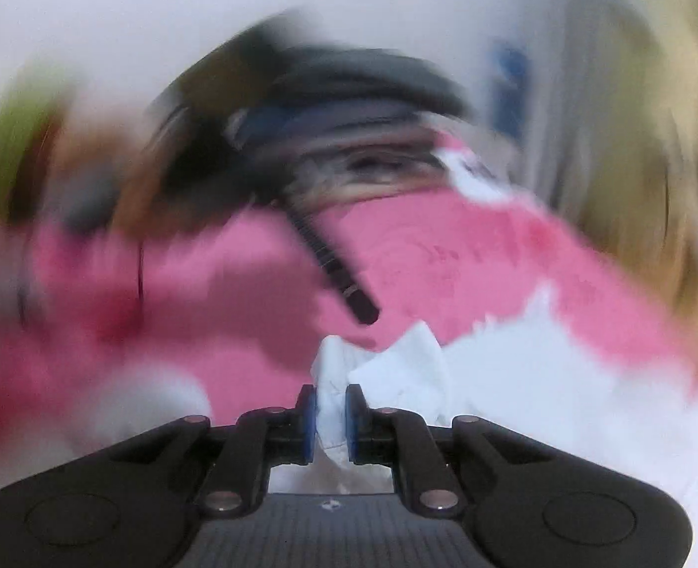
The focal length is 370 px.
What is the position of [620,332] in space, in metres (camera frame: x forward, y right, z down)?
(0.276, 0.255, 0.040)

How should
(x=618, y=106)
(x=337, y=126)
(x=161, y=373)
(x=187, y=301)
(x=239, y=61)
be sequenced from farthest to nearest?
(x=618, y=106), (x=337, y=126), (x=187, y=301), (x=161, y=373), (x=239, y=61)

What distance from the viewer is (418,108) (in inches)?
15.20

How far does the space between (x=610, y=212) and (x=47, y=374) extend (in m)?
1.945

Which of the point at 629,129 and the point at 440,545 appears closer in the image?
the point at 440,545

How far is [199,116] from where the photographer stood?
180 millimetres

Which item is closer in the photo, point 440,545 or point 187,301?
point 440,545

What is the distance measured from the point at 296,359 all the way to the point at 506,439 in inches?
7.84

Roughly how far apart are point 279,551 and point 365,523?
0.015m

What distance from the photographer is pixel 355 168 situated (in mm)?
420

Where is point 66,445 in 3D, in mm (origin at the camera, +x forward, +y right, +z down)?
(185, -198, 110)

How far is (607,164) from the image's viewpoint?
1.299 m

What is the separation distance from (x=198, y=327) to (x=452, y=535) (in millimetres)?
272

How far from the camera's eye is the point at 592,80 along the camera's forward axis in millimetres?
995

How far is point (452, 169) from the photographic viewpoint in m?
0.551

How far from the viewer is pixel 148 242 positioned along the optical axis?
204mm

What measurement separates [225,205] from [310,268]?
0.143m

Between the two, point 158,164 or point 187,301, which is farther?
point 187,301

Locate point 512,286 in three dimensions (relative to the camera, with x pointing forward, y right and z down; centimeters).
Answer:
(32.7, 15.4, 0.0)

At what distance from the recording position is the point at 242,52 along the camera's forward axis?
0.168m

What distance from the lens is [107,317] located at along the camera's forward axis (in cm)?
28.3

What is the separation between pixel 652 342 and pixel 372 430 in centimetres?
33.8

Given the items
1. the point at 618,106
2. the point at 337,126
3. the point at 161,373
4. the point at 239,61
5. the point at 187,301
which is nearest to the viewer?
the point at 239,61
